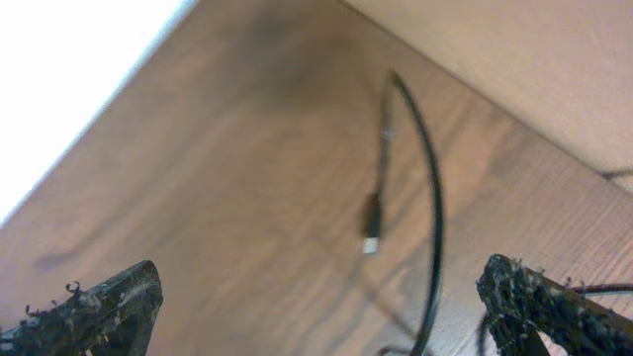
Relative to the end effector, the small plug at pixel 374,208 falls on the right.
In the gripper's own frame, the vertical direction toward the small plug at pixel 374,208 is down.
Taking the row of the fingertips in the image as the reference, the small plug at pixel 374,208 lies above it.
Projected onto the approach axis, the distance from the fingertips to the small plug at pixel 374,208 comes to 17.0 cm.
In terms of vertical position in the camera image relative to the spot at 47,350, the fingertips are further up.
